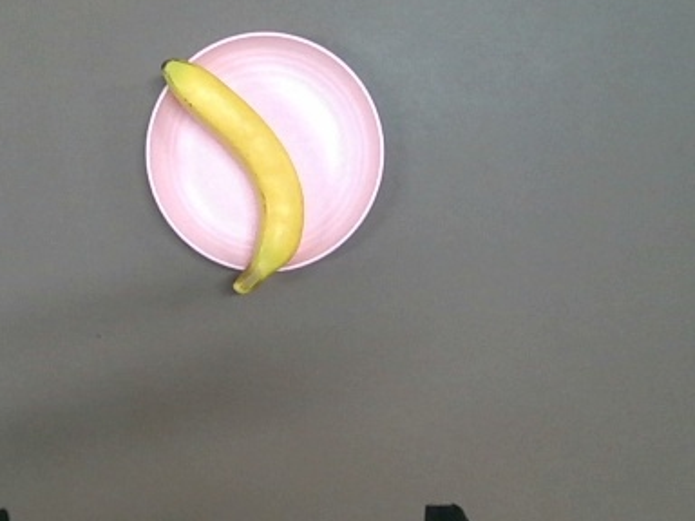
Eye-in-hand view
(1) Is it more than 1100 mm from the camera to the banana at (x=250, y=170)?
Solution: Nope.
(2) How far off is the surface at (x=449, y=503) from whoever took this picture, in millimeters? Leave out the unit.
Solution: 654
(3) I'm checking: the surface at (x=648, y=279) further than 400 mm from the camera?
Solution: Yep.
(4) What's the straight distance from the banana at (x=250, y=170) over to the surface at (x=648, y=279), in millimeters? Leave out the unit.
Solution: 359
(5) Is the surface at (x=198, y=474) less than 1000 mm out from the lens?
Solution: Yep.
(6) Could you estimate how far the surface at (x=390, y=96) is from the camera, in millimeters? Leave out the unit.
Solution: 600
